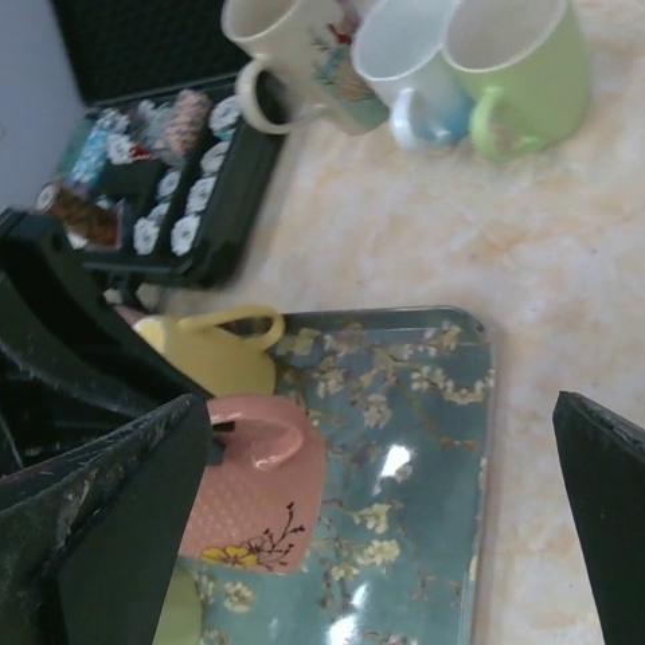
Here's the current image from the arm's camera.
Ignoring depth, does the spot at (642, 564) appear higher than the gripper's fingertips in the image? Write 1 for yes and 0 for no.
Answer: 0.
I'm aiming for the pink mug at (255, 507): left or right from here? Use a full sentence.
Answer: The pink mug at (255, 507) lies to the gripper's left.
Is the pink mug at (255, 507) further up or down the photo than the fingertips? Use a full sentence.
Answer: The pink mug at (255, 507) is further down in the photo.
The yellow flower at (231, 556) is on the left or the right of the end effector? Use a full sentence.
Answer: With the gripper as reference, the yellow flower at (231, 556) sits to the left.
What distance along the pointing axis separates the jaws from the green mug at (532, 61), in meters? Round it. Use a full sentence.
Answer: The along-axis distance from the fingertips to the green mug at (532, 61) works out to 0.26 m.
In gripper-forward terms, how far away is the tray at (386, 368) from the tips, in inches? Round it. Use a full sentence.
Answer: Counting only the direction the gripper points, the tray at (386, 368) is ahead of the jaw tips by 7 in.
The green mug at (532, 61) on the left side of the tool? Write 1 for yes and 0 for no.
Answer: 0
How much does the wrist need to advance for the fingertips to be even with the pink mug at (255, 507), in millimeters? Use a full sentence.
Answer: The pink mug at (255, 507) lies ahead of the gripper tips, along the gripper axis, by 32 mm.
